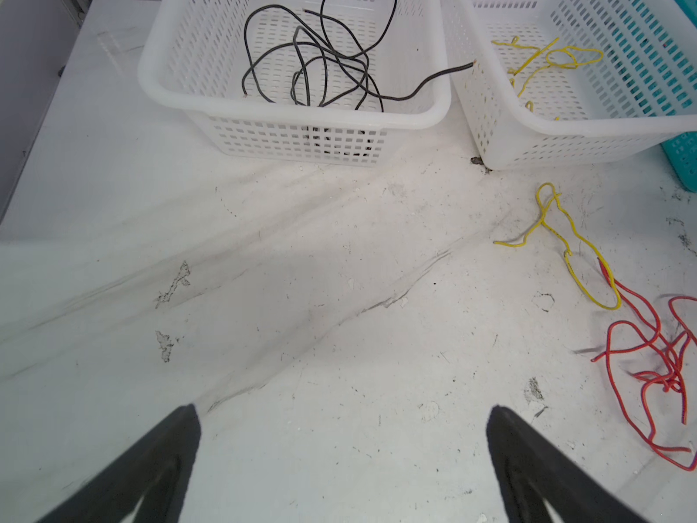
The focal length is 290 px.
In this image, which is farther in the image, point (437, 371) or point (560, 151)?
point (560, 151)

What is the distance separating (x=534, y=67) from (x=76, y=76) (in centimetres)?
62.2

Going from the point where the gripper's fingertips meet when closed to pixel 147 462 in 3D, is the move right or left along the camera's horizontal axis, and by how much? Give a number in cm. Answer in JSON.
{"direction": "left", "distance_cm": 4.7}

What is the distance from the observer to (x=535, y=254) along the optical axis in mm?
330

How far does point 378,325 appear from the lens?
28.6cm

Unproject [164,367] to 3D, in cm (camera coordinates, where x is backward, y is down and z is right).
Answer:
(-25.7, 8.6, -16.1)

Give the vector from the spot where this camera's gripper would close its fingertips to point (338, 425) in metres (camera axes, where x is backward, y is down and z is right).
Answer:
(-0.158, 0.081, -0.007)

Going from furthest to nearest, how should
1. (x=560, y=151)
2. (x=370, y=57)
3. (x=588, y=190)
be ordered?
(x=370, y=57), (x=588, y=190), (x=560, y=151)

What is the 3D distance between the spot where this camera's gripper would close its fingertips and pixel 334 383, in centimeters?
17.8

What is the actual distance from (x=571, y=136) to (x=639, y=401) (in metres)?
0.24

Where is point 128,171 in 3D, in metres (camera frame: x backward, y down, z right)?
(-0.321, -0.093, -0.243)

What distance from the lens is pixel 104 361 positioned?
0.833 feet

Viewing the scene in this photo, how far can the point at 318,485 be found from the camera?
23.7 cm

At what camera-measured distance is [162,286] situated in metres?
0.28

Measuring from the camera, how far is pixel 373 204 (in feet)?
1.10

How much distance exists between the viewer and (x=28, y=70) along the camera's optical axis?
35.8 centimetres

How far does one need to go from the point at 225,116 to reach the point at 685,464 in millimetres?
487

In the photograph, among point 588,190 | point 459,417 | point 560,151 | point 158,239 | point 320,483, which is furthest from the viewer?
point 588,190

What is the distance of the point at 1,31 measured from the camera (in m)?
0.33

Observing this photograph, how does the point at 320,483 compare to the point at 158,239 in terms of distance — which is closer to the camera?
the point at 320,483

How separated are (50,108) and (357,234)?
391 millimetres

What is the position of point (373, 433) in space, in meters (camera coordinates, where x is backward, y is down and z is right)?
(-0.253, 0.137, 0.021)

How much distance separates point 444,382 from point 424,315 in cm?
5.8

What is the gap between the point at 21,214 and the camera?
0.29 metres

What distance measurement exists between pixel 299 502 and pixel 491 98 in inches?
15.31

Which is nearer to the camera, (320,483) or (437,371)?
(320,483)

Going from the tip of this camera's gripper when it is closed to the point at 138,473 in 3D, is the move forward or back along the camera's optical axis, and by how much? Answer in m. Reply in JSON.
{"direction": "back", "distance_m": 0.026}
